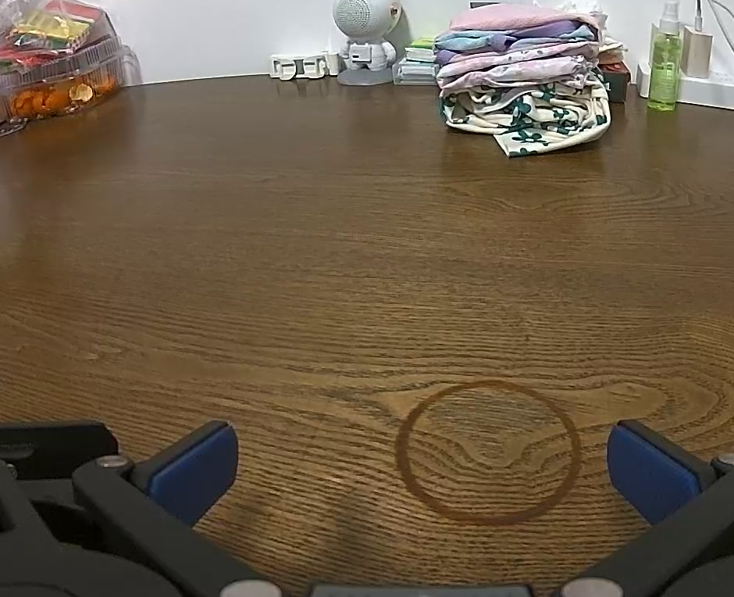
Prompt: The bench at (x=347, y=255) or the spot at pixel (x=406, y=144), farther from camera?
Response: the spot at pixel (x=406, y=144)

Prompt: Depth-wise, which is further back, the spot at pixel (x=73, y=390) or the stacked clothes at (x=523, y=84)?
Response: the stacked clothes at (x=523, y=84)

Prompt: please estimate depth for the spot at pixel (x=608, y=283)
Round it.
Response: about 32 centimeters

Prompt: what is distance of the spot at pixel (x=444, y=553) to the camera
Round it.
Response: about 20 centimeters

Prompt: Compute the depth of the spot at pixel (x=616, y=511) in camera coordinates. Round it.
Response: about 20 centimeters

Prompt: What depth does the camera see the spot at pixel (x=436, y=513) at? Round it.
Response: about 22 centimeters

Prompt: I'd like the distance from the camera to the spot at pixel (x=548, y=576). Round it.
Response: about 19 centimeters

